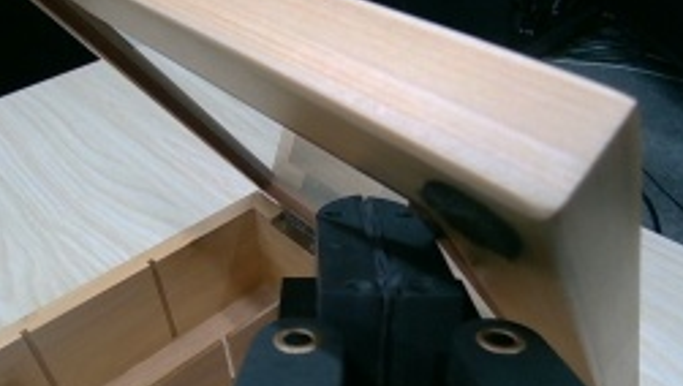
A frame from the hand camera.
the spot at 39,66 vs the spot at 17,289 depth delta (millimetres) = 623
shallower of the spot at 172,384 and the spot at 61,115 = spot at 172,384
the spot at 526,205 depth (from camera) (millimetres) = 57
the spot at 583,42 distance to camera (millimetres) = 2088
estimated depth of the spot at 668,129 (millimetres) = 1655
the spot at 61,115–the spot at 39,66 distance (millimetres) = 523
